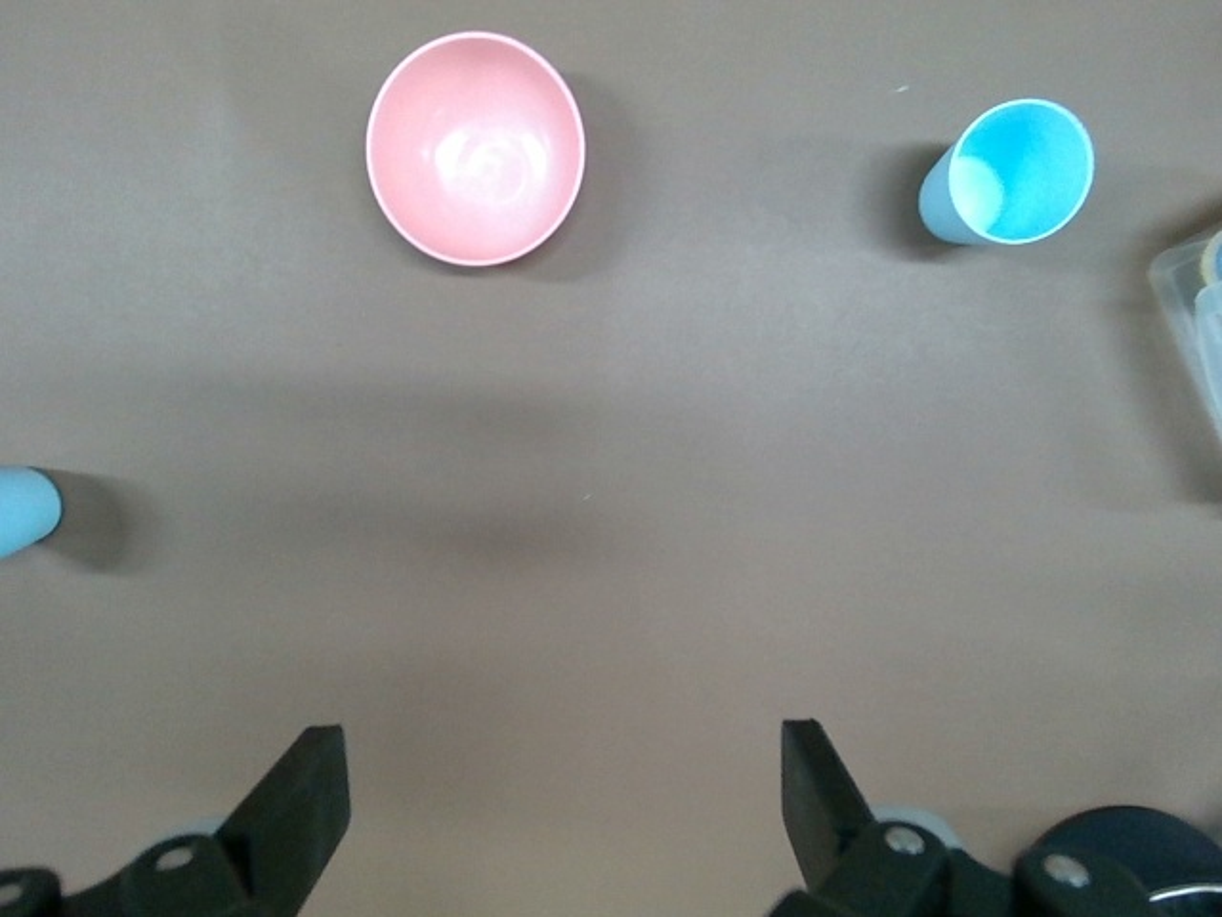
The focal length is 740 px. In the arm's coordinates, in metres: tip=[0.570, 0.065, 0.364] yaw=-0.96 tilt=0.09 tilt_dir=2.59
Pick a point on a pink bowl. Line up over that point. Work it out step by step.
Pink bowl: pixel (478, 138)
Where the gripper would land: (638, 467)
Error right in the image ≈ -0.103 m
Error up in the image ≈ 0.221 m
Image right, in the arm's axes = (cos(yaw), sin(yaw)) = (cos(-0.96), sin(-0.96)) = (0.574, -0.819)
Image up, in the arm's axes = (-sin(yaw), cos(yaw)) = (0.819, 0.574)
Move = error right × image right + error up × image up = -0.103 × (0.574, -0.819) + 0.221 × (0.819, 0.574) = (0.122, 0.211) m
Goal = tip + move = (0.570, 0.065) + (0.122, 0.211) = (0.692, 0.276) m
Distance to move = √(0.122² + 0.211²) = 0.244 m
Lined up before moving (within 0.02 m)? 0.244 ≥ 0.02, so no
